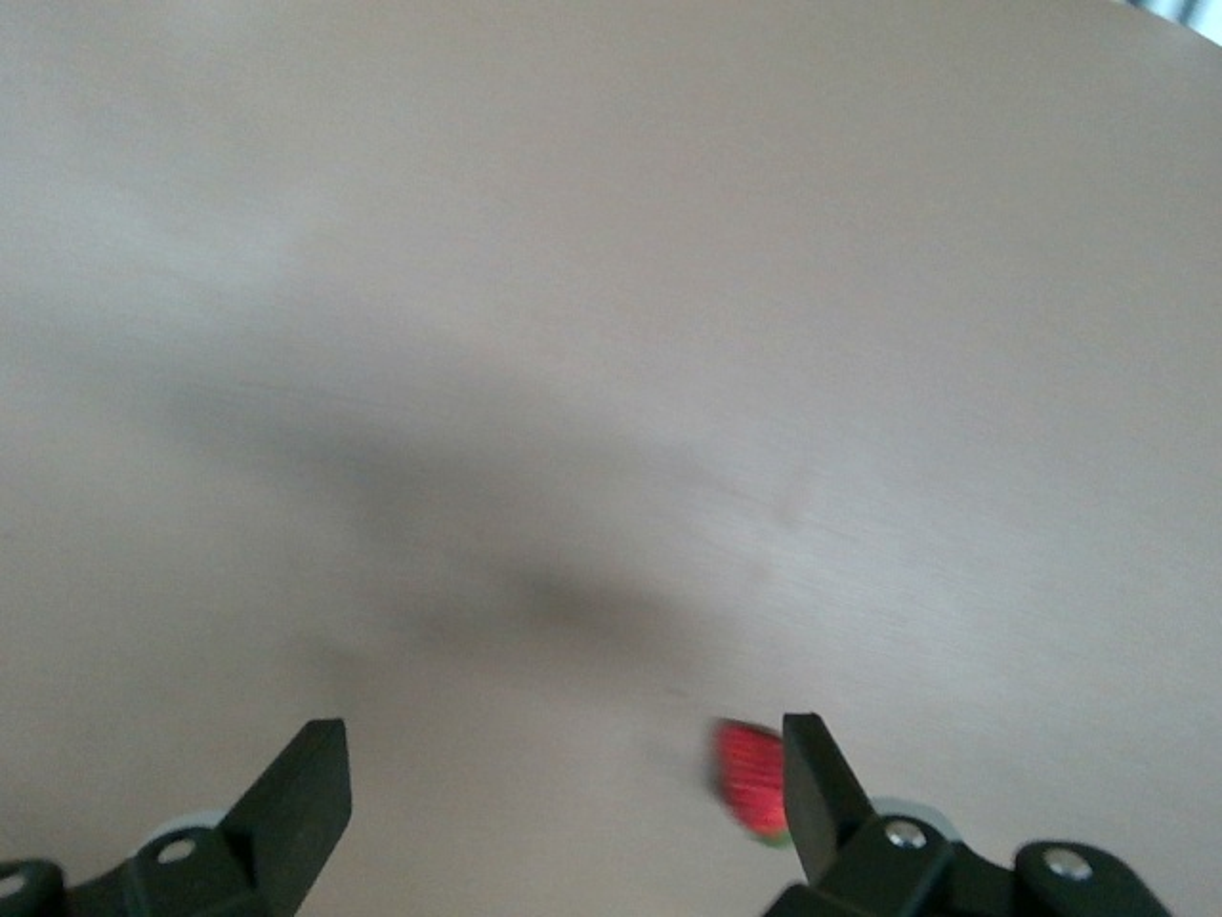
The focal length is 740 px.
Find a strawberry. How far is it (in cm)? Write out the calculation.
Position in the image: (753, 780)
Edge pixels: (747, 724), (750, 831)
Apparent size = √((750 - 747)² + (831 - 724)²) = 107 px
Real size ≈ 3.3 cm
Depth = focal length × real size / apparent size = 740 × 3.3 / 107 = 22.8 cm
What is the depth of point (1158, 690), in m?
0.25
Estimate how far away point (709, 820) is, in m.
0.25
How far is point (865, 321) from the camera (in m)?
0.25
